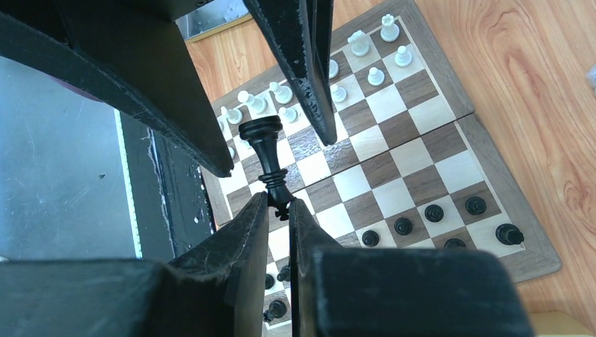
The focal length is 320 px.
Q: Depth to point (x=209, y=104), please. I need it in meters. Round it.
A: Its depth is about 0.16 meters.
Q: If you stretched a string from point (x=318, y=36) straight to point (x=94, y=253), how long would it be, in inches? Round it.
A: That's roughly 19 inches.
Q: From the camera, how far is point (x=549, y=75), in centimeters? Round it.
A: Depth: 29 centimeters.
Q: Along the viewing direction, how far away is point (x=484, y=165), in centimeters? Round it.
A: It's roughly 28 centimeters from the lens.
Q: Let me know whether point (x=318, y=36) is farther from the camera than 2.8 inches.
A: Yep
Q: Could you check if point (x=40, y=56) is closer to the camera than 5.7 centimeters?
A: Nope
